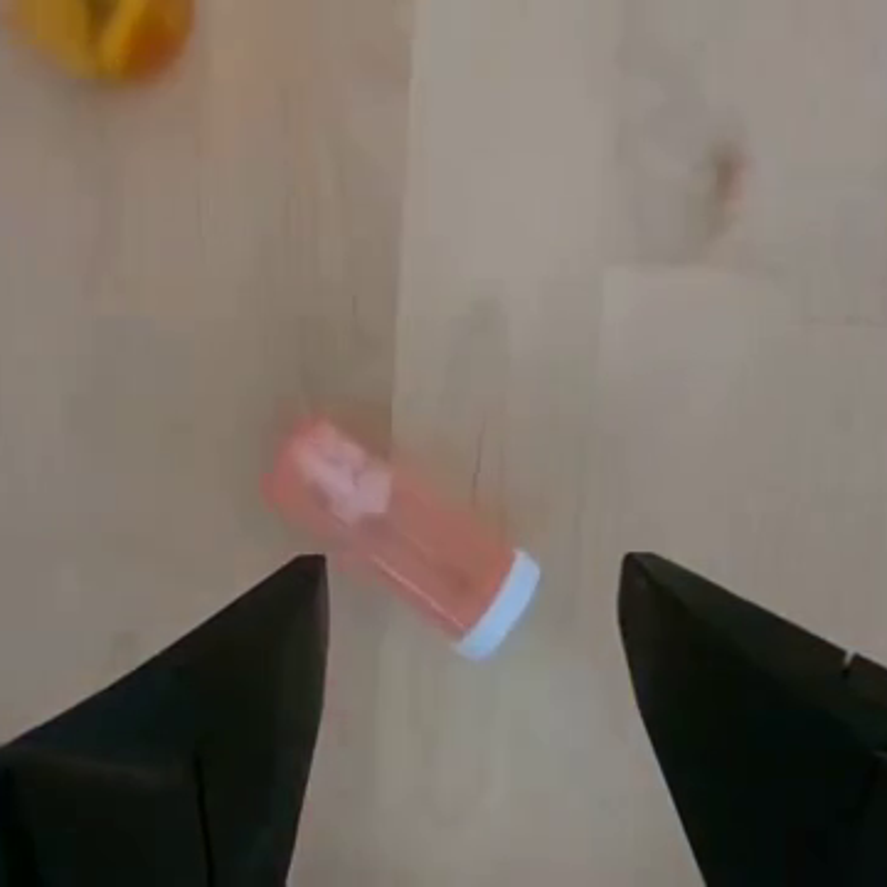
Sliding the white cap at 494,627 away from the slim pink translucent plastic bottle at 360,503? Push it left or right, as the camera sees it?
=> Right
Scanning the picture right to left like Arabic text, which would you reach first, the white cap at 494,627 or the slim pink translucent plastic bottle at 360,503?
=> The white cap
